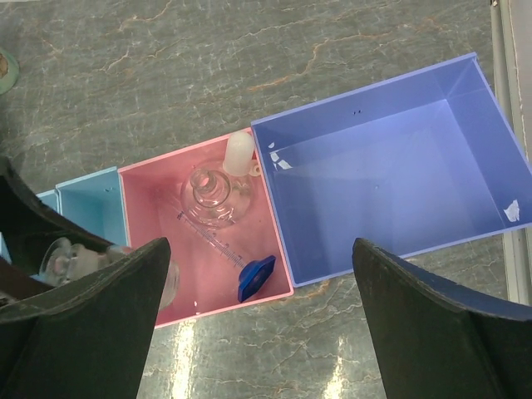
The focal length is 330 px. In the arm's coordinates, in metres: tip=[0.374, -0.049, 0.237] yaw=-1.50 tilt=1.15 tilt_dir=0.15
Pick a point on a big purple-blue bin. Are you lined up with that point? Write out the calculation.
Big purple-blue bin: pixel (465, 75)
Where the gripper would land if lowered vertically: (290, 268)
Gap right in the image ≈ 0.178 m
Gap up in the image ≈ 0.182 m
Image right, in the arm's axes = (cos(yaw), sin(yaw)) = (cos(-1.50), sin(-1.50)) = (0.071, -0.997)
Image up, in the arm's axes = (-sin(yaw), cos(yaw)) = (0.997, 0.071)
Move = gap right · image right + gap up · image up = 0.178 · (0.071, -0.997) + 0.182 · (0.997, 0.071) = (0.194, -0.165) m
Goal = tip + move = (0.374, -0.049) + (0.194, -0.165) = (0.568, -0.214) m
Distance to move = √(0.194² + (-0.165)²) = 0.255 m
Lined up (within 0.02 m)? 0.255 ≥ 0.02, so no
